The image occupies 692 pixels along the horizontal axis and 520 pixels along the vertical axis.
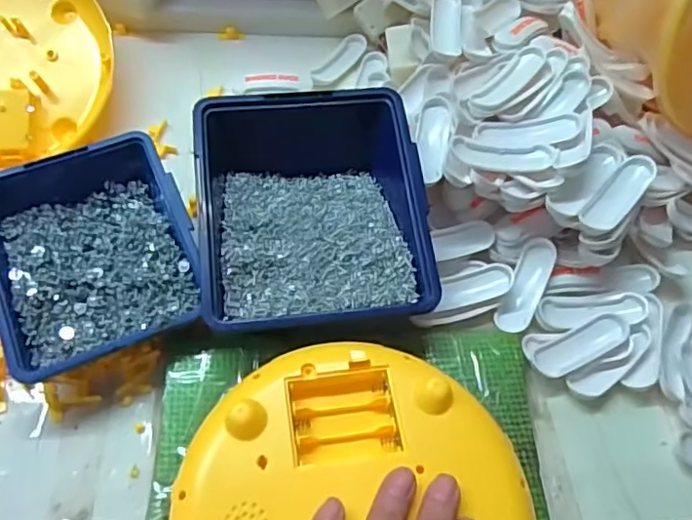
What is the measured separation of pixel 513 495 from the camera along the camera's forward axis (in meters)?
0.294

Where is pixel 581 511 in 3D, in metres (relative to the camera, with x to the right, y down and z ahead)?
(0.139, 0.149, 0.348)

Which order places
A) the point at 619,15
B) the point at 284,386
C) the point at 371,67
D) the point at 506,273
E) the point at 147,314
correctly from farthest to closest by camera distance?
the point at 371,67, the point at 619,15, the point at 506,273, the point at 147,314, the point at 284,386

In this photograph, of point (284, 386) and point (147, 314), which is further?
point (147, 314)

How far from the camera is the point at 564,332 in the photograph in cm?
39.5

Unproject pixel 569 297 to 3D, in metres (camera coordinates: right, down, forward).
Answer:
(0.156, 0.026, 0.412)

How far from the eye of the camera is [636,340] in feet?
1.287

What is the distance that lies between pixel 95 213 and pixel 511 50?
1.074ft

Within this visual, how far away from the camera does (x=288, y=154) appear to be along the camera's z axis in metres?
0.445

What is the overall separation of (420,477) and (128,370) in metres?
0.193

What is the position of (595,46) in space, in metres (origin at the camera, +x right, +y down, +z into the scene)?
(0.202, -0.173, 0.480)

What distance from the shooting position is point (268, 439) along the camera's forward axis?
29.8cm

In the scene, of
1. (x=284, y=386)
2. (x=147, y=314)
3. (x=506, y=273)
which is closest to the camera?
(x=284, y=386)

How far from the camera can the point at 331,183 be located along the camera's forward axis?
437 mm

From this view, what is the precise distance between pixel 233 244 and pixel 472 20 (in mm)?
256

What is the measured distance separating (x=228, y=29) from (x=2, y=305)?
33.5 cm

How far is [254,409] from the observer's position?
0.300 m

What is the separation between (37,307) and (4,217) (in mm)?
77

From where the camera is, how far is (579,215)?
1.268 feet

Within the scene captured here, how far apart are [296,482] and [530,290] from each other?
213mm

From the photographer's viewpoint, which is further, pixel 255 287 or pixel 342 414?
pixel 255 287

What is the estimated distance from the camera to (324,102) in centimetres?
40.9

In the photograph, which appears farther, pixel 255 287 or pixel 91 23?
pixel 91 23
